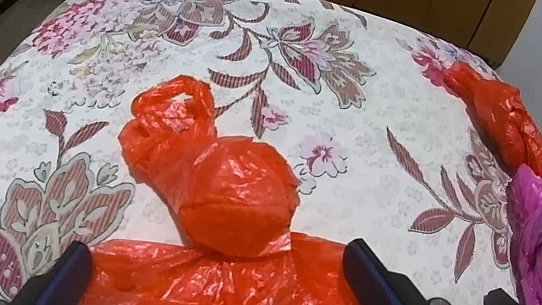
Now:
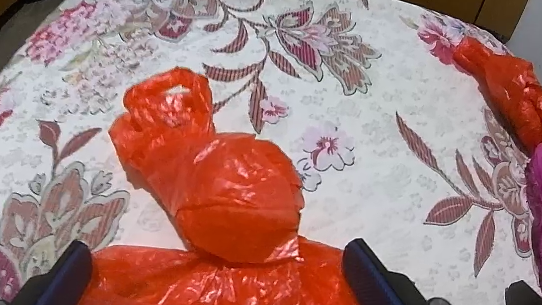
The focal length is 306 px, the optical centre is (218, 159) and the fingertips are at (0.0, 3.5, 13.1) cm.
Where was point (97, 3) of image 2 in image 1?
[106, 1]
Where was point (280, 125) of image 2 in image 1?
[280, 132]
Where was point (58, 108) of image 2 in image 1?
[65, 99]
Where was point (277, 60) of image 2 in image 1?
[278, 71]
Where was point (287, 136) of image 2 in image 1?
[286, 143]
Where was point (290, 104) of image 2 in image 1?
[289, 113]
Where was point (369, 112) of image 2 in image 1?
[362, 126]
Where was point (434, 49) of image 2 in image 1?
[427, 71]
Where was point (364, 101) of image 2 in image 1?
[358, 115]
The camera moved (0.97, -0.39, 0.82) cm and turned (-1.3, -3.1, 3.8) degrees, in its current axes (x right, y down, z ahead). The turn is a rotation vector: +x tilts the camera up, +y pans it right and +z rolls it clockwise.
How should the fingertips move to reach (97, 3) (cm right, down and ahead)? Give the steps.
In image 1: (106, 1)
Lens distortion: large, but it mostly cancels out here
Corrected for the turn = (106, 1) rotated by (1.3, 3.1, -3.8) degrees = (113, 2)
Parallax in x = 113 - 97 = 16 px
Pixels from centre = 113 - 218 = -105 px
Depth = (focal length × move right - pixels from centre × move ahead) / parallax = (306 × 0.97 - (-105) × 0.82) / 16 = (296.82 - (-86.1)) / 16 = 382.92 / 16 = 23.9 cm
Right of the camera ≈ -11.1 cm
Down from the camera ≈ -14.4 cm
Offset = (right, down, depth) - fingertips = (-11.1, -14.4, 23.9) - (0.0, 3.5, 13.1) = (-11.1, -17.9, 10.8) cm
Is that point where the fingertips would close? no
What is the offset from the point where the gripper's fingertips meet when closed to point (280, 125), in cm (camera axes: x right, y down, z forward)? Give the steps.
In image 1: (280, 132)
Lens distortion: small
Corrected for the turn = (280, 132) rotated by (1.3, 3.1, -3.8) degrees = (295, 120)
Parallax in x = 295 - 280 = 15 px
Pixels from centre = 295 - 218 = 77 px
Depth = (focal length × move right - pixels from centre × move ahead) / parallax = (306 × 0.97 - 77 × 0.82) / 15 = (296.82 - 63.14) / 15 = 233.68 / 15 = 15.6 cm
Right of the camera = (x - centre x) × depth / focal length = (280 - 218) × 15.6 / 306 = 3.2 cm
Down from the camera = (y - centre y) × depth / focal length = (125 - 159) × 15.6 / 306 = -1.7 cm
Offset = (right, down, depth) - fingertips = (3.2, -1.7, 15.6) - (0.0, 3.5, 13.1) = (3.2, -5.2, 2.5) cm
Is that point where the fingertips would close? no
